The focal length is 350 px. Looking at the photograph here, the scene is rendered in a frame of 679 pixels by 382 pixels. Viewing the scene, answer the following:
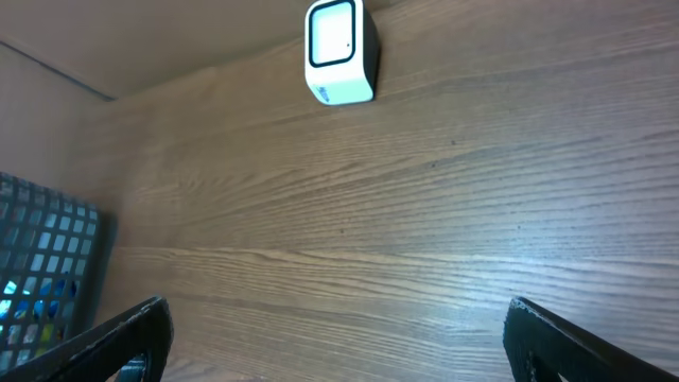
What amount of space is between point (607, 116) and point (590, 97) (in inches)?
1.06

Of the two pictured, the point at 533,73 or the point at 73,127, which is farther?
the point at 73,127

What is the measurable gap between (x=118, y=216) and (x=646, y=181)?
33.05 inches

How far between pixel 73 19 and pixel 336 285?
28.28 inches

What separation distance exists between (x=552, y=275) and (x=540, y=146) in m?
0.133

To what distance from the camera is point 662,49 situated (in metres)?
0.335

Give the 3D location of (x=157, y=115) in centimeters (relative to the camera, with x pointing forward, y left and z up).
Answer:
(76.1, 39.8, 16.5)

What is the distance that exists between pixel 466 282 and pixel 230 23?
57.1 centimetres

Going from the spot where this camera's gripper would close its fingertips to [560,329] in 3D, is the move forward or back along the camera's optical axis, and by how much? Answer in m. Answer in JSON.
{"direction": "back", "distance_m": 0.023}

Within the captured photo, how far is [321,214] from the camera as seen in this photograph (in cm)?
46.8

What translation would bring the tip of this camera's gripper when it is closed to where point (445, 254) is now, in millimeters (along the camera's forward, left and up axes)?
(280, -119, -36)

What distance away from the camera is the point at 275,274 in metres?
0.474

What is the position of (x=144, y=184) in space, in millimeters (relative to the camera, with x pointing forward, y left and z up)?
(700, 392, 11)

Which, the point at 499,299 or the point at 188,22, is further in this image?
the point at 188,22

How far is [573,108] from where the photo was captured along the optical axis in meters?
0.357

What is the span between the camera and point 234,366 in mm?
460

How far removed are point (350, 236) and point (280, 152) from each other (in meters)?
0.190

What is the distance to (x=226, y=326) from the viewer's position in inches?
19.19

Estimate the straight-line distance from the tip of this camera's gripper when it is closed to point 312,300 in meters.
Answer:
0.357

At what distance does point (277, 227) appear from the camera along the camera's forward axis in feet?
1.632

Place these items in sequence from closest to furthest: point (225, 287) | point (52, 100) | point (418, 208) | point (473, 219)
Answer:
point (473, 219) < point (418, 208) < point (225, 287) < point (52, 100)

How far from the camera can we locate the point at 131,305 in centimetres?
60.3

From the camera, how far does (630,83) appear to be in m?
0.339

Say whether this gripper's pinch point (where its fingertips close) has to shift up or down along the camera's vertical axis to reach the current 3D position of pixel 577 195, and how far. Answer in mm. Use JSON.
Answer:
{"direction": "up", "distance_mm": 29}

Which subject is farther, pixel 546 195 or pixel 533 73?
pixel 533 73

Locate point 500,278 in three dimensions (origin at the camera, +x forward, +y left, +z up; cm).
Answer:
(34.2, -16.4, -8.9)

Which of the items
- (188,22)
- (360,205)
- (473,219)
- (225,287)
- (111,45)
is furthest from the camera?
(111,45)
